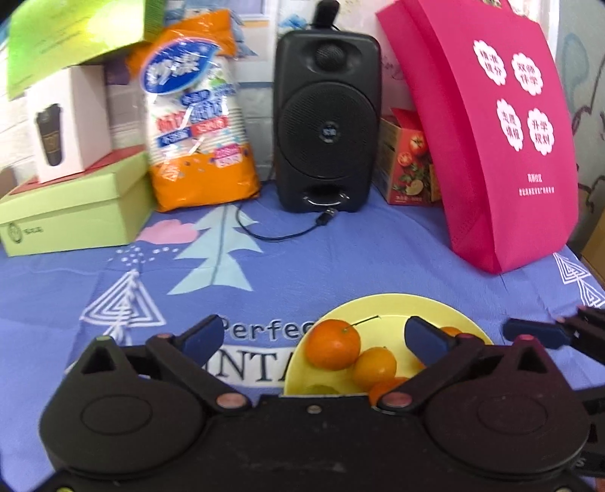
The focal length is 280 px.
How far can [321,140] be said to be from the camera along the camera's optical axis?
0.313 meters

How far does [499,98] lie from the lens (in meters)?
0.276

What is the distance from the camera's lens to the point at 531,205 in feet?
0.971

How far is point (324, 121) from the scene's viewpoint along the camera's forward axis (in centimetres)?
29.9

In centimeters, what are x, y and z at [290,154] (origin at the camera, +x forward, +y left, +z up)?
(32.1, 2.4, 11.3)

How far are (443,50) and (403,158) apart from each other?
160 mm

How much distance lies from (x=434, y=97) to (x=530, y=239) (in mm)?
226

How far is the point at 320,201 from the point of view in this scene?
36.6cm

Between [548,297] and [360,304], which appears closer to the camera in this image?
[360,304]

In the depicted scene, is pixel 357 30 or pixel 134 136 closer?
pixel 357 30

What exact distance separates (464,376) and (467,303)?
224mm

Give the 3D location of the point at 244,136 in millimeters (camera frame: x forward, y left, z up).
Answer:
(358, 90, 156)

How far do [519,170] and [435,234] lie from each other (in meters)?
0.153

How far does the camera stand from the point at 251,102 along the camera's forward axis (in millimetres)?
387

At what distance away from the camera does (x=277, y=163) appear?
33.5 centimetres

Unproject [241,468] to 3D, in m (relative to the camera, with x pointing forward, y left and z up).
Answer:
(0.040, 0.013, -0.041)

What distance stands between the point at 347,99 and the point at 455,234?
205 mm

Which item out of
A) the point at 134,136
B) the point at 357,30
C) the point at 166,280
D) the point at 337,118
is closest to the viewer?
the point at 166,280

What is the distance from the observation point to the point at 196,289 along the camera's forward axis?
26.0cm

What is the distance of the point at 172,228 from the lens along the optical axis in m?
0.334

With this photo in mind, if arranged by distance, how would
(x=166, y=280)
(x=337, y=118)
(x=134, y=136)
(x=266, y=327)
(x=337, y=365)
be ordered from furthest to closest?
(x=134, y=136) → (x=337, y=118) → (x=166, y=280) → (x=266, y=327) → (x=337, y=365)

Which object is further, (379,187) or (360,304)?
(379,187)

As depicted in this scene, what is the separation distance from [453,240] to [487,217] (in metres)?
0.066
